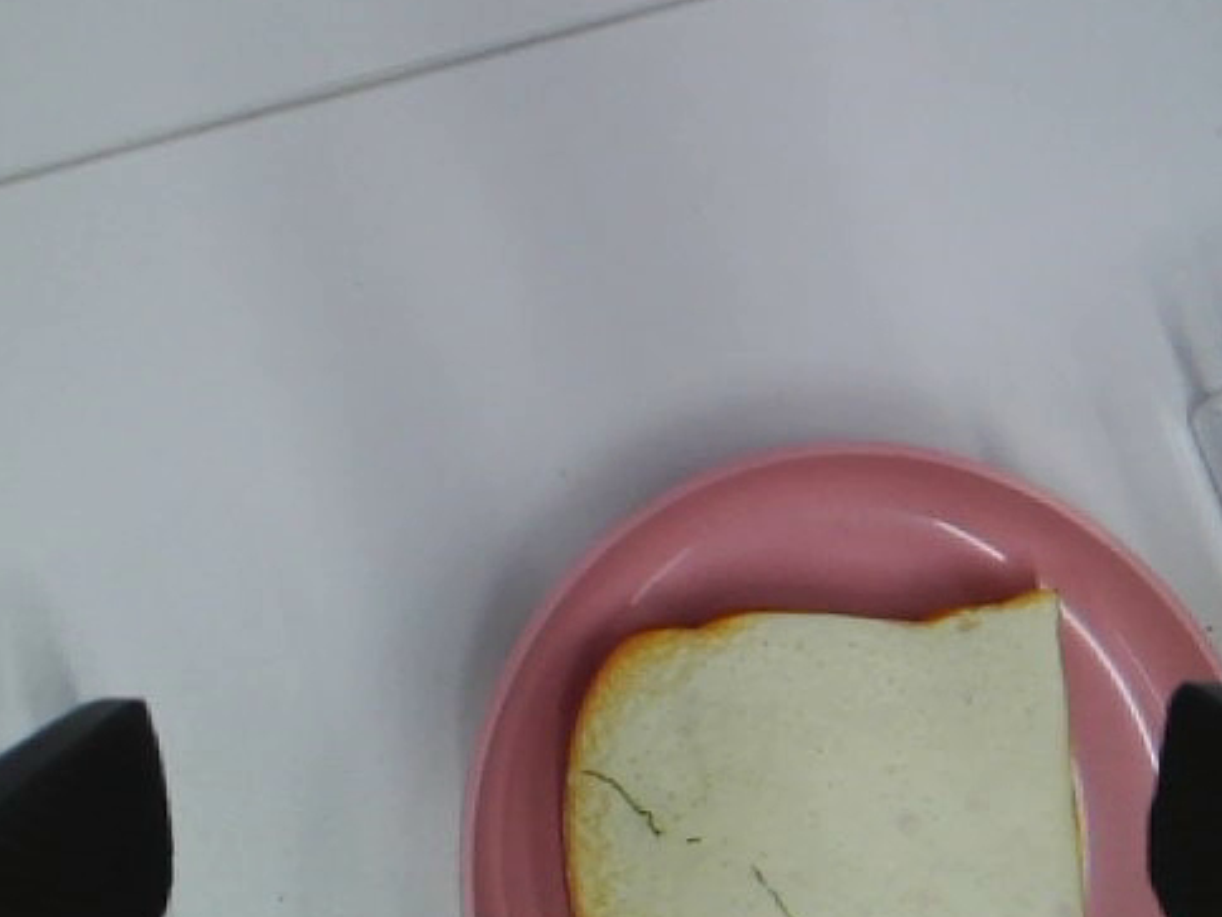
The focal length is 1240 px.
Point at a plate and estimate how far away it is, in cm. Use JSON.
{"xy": [877, 531], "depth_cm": 34.1}
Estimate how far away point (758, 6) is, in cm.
37.7
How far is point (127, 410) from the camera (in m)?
0.338
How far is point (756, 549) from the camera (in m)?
0.338
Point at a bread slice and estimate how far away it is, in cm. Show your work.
Position in the image: (821, 809)
Endpoints: (565, 850), (1074, 810)
Apparent span = sqrt((1074 - 565)^2 + (850 - 810)^2) = 511 px
Physical span: about 12.9 cm
Depth = focal length * physical span / apparent span = 1240 * 12.9 / 511 = 31.3 cm
